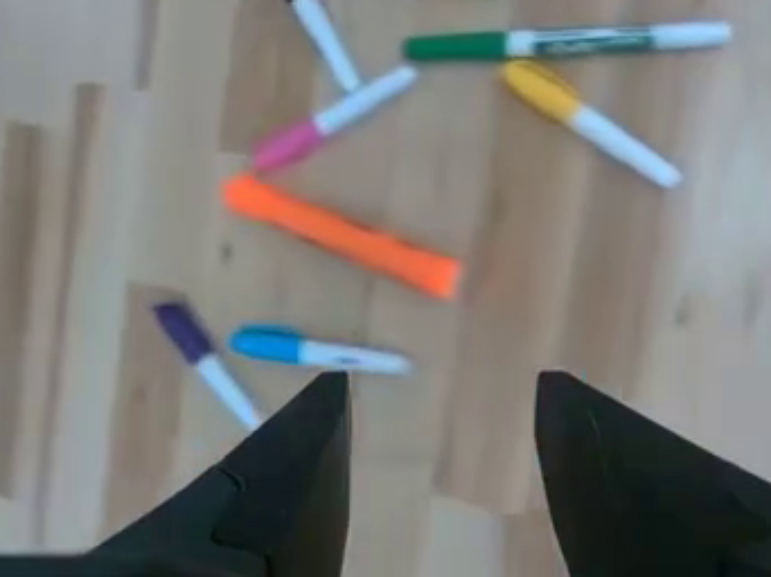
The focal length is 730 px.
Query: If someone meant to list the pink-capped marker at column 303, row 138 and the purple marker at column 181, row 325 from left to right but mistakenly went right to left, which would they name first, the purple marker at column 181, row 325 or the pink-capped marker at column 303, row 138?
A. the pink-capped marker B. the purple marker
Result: A. the pink-capped marker
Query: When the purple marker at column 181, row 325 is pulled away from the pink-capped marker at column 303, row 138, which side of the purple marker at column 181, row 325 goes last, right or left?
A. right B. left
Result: A. right
